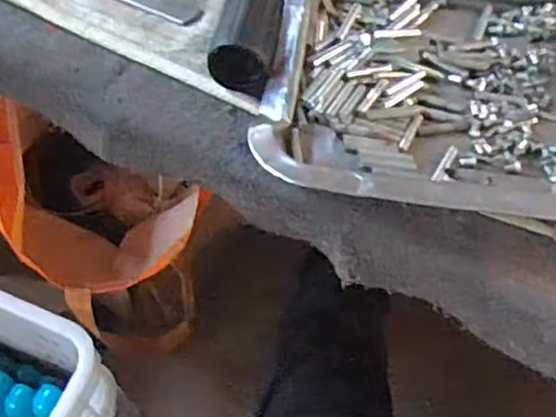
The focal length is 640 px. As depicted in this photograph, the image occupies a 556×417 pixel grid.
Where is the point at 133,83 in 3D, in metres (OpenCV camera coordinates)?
(-0.083, -0.072, 0.368)

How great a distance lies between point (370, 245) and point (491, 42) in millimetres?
145

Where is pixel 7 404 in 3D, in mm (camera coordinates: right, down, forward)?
(-302, 219, 694)

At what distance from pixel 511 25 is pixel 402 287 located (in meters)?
0.170

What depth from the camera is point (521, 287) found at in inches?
11.96

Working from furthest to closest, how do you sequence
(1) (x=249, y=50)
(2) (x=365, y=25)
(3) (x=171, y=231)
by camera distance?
(3) (x=171, y=231)
(2) (x=365, y=25)
(1) (x=249, y=50)

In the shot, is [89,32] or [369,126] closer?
[369,126]

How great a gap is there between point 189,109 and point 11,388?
0.492m

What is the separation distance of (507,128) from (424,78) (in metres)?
0.053

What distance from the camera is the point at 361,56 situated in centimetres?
36.1

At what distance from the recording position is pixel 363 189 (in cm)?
29.1

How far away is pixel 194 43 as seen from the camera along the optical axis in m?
0.385

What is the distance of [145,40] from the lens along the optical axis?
383 millimetres

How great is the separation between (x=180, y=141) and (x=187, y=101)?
25mm

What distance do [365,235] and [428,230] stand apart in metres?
0.031

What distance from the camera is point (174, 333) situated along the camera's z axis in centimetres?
78.0

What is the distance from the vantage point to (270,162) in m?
0.300

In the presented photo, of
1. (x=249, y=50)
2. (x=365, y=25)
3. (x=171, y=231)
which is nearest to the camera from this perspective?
(x=249, y=50)

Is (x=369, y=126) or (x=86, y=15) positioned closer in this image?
(x=369, y=126)

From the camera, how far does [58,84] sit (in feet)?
1.253

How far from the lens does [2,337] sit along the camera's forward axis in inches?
28.26

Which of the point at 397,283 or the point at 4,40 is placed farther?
the point at 4,40

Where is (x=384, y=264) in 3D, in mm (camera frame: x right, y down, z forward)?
(55, 29, 330)
